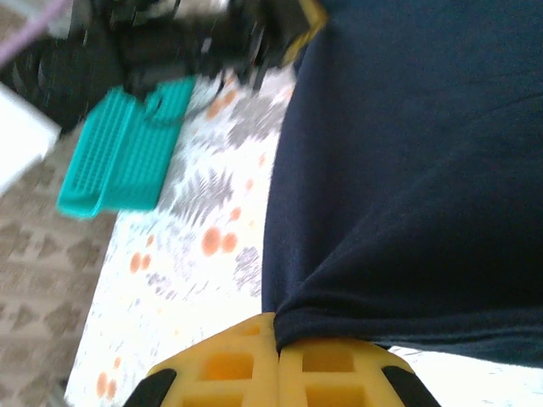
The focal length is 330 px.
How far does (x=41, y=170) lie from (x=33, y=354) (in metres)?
0.370

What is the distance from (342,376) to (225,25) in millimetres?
299

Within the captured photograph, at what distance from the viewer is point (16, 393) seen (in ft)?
2.093

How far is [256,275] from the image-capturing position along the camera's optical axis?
0.380 meters

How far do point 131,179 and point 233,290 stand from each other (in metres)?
0.280

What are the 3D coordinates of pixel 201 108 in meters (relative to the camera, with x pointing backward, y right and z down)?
(-0.594, -0.130, -0.169)

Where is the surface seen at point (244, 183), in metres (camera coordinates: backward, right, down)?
(-0.445, -0.039, -0.026)

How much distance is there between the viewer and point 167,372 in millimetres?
62

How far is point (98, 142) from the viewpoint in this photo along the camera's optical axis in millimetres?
717

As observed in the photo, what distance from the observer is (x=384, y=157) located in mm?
225

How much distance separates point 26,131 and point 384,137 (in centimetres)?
25.3

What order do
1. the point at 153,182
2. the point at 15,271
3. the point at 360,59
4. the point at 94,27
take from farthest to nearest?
the point at 15,271, the point at 153,182, the point at 360,59, the point at 94,27

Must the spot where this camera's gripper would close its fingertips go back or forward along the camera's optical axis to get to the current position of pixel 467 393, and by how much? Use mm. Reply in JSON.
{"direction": "forward", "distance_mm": 124}

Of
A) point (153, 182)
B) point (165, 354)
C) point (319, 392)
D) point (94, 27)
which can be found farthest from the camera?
point (153, 182)

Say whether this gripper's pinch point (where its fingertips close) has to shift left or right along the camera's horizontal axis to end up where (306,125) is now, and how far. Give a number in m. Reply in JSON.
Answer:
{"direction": "right", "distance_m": 0.024}

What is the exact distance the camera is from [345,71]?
0.926 ft

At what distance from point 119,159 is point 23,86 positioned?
306mm

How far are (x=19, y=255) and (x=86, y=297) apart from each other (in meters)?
0.161

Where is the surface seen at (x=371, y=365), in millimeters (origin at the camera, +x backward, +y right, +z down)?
(-63, 19, 31)

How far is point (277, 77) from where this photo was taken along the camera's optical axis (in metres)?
0.467

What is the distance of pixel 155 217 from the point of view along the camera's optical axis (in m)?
0.588

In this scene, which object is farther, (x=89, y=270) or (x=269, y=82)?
(x=89, y=270)

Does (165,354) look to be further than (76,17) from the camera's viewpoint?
Yes

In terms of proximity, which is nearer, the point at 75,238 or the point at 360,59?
the point at 360,59

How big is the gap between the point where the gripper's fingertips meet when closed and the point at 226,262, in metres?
0.337

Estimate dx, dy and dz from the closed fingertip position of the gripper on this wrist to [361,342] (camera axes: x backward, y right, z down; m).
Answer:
(0.021, 0.018, -0.005)

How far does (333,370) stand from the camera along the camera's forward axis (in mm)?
71
